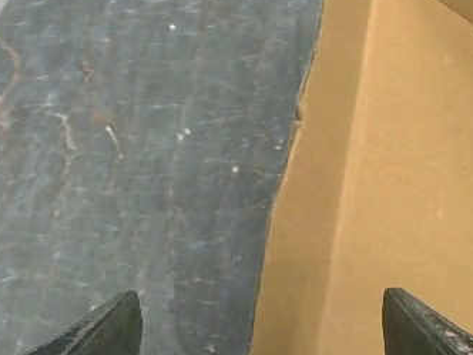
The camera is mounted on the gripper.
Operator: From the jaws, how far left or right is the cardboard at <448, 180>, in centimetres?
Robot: Something like 8.3 cm to the right.
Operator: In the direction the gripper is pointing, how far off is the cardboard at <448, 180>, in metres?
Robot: 0.089 m ahead.
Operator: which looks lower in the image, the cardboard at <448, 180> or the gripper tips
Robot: The gripper tips are lower in the image.
